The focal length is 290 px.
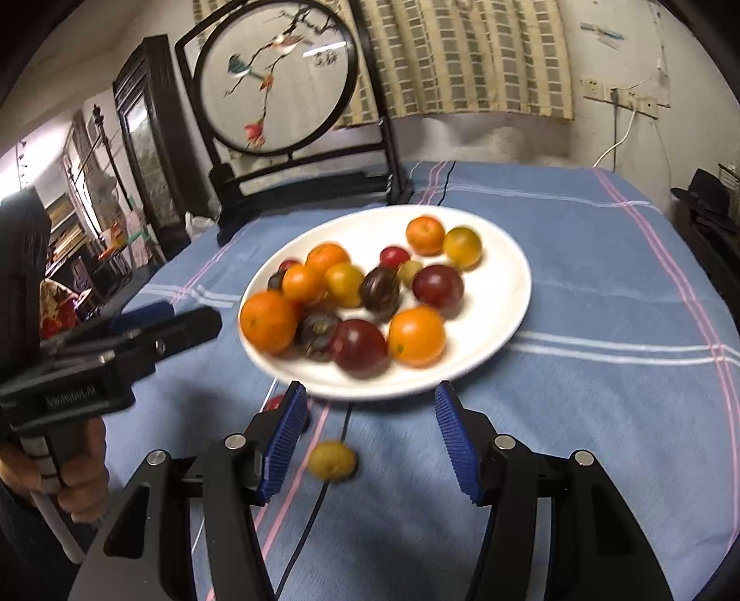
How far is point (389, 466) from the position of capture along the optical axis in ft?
0.487

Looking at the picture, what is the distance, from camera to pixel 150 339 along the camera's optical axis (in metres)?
0.093

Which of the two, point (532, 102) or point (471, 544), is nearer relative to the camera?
point (471, 544)

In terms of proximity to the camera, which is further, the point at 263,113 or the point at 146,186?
the point at 146,186

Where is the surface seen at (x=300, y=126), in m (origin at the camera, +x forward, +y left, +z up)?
(0.367, 0.111, 0.296)

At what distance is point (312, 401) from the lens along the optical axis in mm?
196

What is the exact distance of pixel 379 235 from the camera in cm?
32.7

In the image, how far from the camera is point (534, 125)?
71.4 cm

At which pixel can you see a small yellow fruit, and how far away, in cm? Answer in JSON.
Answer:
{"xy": [332, 460], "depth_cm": 14.1}

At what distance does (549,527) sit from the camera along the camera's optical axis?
0.315 ft

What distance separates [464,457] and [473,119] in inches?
42.67

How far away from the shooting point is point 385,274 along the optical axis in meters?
0.215

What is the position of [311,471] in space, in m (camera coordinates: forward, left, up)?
(0.145, 0.035, -0.091)

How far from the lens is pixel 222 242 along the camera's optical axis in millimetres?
484

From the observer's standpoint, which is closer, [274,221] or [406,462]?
[406,462]

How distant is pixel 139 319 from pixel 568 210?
50.8cm

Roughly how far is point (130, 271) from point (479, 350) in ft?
7.960

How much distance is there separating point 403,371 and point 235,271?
1.000 ft
